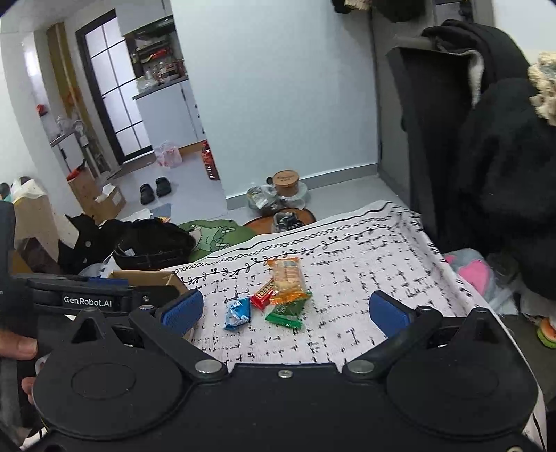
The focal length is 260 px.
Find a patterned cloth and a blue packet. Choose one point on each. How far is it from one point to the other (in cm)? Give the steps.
Patterned cloth: at (365, 257), depth ≈ 40.5 cm
Blue packet: at (238, 314), depth ≈ 35.6 cm
Gap across the image ≈ 21.1 cm
Depth gap = 40.5 - 35.6 = 4.9 cm
Straight-line distance = √(gap across the image² + depth gap²) = √(21.1² + 4.9²) = 21.7 cm
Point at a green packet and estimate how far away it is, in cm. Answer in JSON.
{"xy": [287, 313], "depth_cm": 34.2}
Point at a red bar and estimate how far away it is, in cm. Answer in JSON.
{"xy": [263, 295], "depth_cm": 38.2}
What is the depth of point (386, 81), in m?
1.074
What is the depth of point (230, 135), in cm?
126.9
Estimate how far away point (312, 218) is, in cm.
127.4
